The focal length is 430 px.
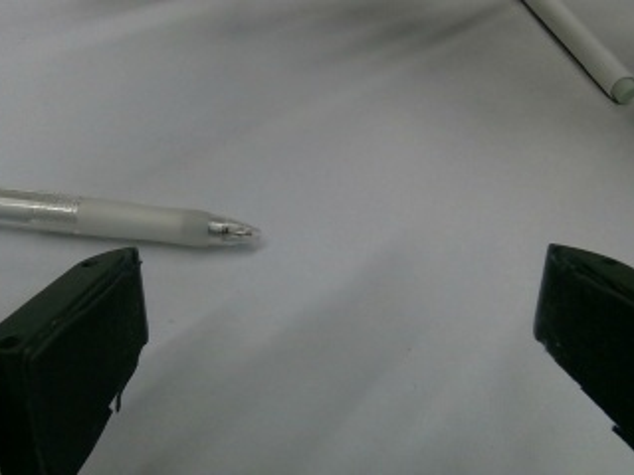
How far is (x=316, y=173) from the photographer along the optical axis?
16.1cm

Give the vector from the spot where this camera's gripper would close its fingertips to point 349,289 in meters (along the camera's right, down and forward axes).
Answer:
(0.006, 0.010, 0.024)

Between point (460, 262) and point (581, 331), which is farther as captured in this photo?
point (460, 262)

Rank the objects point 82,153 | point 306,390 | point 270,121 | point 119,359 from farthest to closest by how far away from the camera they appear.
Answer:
point 270,121 > point 82,153 > point 306,390 > point 119,359

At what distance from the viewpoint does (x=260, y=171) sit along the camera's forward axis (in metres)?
0.157

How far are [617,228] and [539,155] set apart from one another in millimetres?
42

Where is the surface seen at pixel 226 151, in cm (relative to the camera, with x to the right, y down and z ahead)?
(-3.4, -3.2, 15.9)

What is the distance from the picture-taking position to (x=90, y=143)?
15.0cm

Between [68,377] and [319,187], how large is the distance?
0.111 m

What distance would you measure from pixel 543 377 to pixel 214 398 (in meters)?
0.098

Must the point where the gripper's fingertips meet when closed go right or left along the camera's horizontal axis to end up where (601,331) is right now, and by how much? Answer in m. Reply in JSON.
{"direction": "right", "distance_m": 0.043}

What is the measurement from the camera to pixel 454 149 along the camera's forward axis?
182 millimetres

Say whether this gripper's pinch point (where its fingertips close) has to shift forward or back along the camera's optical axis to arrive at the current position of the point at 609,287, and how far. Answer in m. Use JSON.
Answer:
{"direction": "back", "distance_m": 0.041}

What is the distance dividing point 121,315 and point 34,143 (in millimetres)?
107

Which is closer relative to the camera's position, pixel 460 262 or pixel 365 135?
pixel 460 262

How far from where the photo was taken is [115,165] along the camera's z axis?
147 mm

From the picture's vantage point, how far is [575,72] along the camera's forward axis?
233mm

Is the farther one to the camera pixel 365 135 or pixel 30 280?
pixel 365 135

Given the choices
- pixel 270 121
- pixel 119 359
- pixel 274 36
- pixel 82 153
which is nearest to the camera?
pixel 119 359

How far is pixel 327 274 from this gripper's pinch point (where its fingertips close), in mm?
27

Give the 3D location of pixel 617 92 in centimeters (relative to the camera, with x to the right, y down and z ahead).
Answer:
(14.9, -7.3, 22.0)

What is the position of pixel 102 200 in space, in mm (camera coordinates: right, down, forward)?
(-66, -11, 128)

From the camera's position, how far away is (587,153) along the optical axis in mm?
197

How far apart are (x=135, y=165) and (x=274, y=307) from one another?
72 millimetres

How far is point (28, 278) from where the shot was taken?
4.70 inches

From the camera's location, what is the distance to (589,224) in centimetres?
17.2

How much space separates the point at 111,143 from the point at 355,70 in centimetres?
11.4
